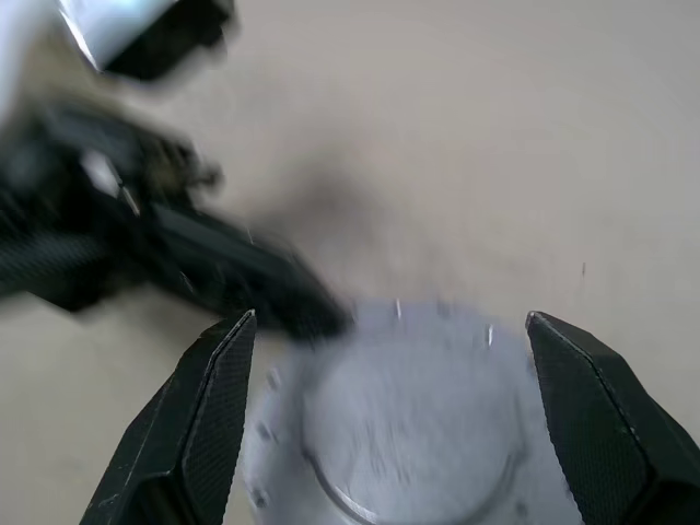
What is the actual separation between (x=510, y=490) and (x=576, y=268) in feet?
0.31

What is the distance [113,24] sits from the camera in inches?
4.42

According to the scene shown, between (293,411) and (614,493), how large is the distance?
83 mm

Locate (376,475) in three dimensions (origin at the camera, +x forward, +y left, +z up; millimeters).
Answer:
(111, -9, -55)

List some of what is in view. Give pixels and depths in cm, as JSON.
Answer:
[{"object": "lid", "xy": [406, 428], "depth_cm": 11.9}]

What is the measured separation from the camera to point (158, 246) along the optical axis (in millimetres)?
132

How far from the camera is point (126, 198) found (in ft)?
0.42

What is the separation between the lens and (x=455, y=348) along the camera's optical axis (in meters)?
0.14

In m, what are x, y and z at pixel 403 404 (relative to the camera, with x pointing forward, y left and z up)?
(0.124, -0.017, -0.041)

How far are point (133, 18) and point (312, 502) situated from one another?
0.14 metres

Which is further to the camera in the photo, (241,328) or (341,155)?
(341,155)

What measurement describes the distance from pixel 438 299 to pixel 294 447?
0.243 ft

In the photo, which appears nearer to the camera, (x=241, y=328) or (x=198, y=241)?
(x=241, y=328)

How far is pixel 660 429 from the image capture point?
65mm

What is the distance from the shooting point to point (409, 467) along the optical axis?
0.364 feet

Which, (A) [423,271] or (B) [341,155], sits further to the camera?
(B) [341,155]

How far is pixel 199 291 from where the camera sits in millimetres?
138

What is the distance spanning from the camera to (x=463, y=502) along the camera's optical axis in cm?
10.4
